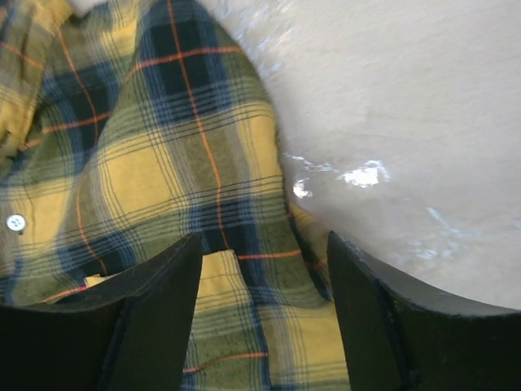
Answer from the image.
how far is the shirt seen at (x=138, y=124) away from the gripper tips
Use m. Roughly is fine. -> Around 0.11 m to the shirt.
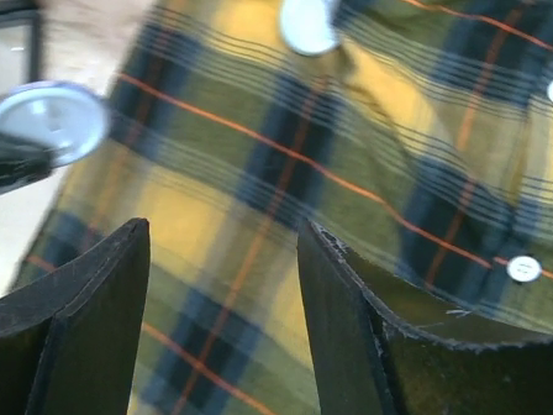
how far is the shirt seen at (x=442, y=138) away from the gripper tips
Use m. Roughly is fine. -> Around 0.13 m to the shirt.
